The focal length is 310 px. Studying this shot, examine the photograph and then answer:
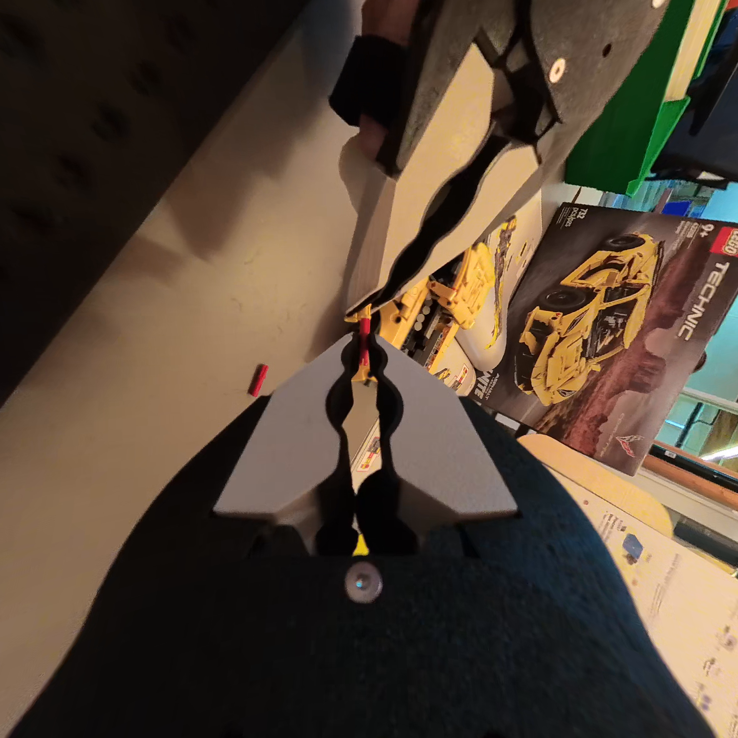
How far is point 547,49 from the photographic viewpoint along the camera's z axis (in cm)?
9.8

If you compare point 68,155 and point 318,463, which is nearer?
point 318,463

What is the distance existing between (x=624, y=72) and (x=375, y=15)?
9.7 cm

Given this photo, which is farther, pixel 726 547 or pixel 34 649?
pixel 726 547

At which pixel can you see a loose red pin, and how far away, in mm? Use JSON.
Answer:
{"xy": [258, 379], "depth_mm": 216}

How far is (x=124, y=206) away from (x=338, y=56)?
0.147 metres

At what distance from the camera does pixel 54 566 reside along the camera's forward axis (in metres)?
0.168

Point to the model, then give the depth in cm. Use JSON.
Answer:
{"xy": [447, 303], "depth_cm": 25.2}

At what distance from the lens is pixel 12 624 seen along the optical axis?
0.540ft

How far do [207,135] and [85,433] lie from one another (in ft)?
0.512

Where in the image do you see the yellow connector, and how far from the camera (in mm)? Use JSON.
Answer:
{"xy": [355, 317], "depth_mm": 157}

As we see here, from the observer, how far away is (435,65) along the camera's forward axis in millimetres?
89

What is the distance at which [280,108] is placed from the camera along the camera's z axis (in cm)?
16.2

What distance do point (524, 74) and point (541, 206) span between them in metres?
0.461

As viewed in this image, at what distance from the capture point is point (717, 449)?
3.508 m

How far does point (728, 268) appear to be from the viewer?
1.402 ft

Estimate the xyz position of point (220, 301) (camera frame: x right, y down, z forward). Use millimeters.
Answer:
(-86, -39, 178)

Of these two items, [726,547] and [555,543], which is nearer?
[555,543]

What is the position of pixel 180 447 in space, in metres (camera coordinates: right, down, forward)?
(-0.120, 0.050, 0.197)

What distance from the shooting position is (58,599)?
0.177 meters
